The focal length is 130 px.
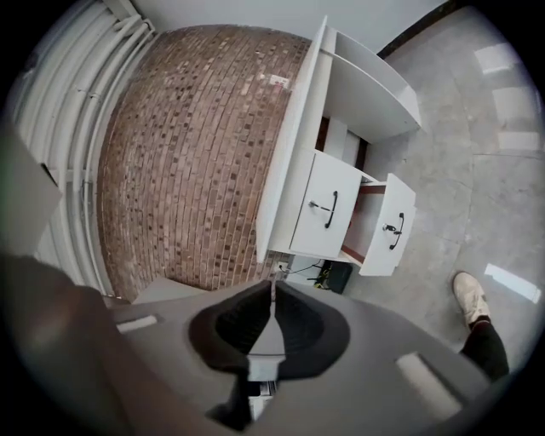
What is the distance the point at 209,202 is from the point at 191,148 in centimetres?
42.8

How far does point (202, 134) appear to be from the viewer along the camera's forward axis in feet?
2.562

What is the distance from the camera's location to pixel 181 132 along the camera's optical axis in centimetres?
75.3

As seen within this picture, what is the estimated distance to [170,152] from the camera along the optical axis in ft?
2.534

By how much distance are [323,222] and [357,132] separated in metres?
0.932

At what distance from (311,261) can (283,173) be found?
3.040 feet

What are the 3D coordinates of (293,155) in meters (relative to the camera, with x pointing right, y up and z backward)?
(0.058, 0.172, -0.343)

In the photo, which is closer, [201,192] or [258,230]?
[258,230]

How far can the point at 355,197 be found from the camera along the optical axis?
1.262 ft

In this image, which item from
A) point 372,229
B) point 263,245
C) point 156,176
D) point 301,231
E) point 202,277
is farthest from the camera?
point 202,277

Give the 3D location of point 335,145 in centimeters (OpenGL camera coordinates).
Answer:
(42.8, 48.8, -77.1)

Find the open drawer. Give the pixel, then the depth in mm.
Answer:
[390, 226], 279 mm

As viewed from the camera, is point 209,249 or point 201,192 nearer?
point 201,192

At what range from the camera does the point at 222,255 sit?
0.982m

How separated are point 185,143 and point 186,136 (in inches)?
2.14

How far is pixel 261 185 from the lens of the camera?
0.911 m

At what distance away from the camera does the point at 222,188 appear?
2.895 ft

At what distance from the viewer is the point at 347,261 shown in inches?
17.17
